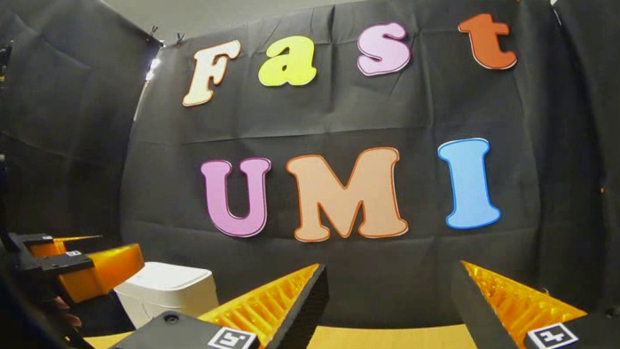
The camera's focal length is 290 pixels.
Guess how far point column 525, row 127 is from the lens. Tell me briefly.
Maybe 69.1 cm.
Could you estimate how far point column 184, row 221 is from the camera? Tell me briefly.
Point column 184, row 221 sits about 99.8 cm away.
From where this photo was taken, how far away is point column 190, row 65? Tell me briefly.
Depth: 121.2 cm.
Any idea how far point column 204, row 138 is from point column 190, row 65? Tell me briefly.
roughly 47.9 cm
Ranking point column 204, row 138 and point column 311, row 140 by distance from the camera, which comes out farther? Tell me briefly.
My answer is point column 204, row 138.
When you look at this photo, can you tell me which of the two, point column 616, row 67 or point column 287, row 26, is positioned farther away from the camera that took it? Tell me briefly.
Point column 287, row 26 sits farther back.
What is the Euclidean distance between point column 184, row 221 and point column 287, row 26? Tell me briefly.
That's roughly 96.2 cm.
